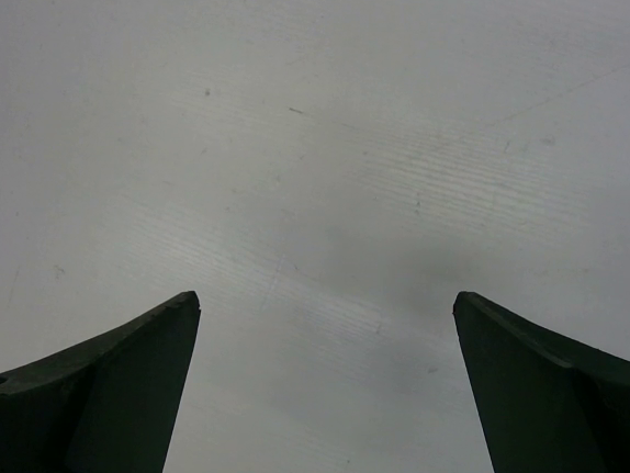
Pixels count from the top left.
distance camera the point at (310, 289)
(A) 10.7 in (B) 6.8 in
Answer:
(A)
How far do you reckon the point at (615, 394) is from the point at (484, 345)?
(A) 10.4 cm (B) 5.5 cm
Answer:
(B)
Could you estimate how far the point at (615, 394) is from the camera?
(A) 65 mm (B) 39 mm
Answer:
(A)
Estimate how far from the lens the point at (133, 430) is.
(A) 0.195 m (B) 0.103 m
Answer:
(B)
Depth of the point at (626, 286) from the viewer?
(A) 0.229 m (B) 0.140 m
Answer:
(A)
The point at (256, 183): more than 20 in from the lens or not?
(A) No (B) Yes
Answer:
(A)
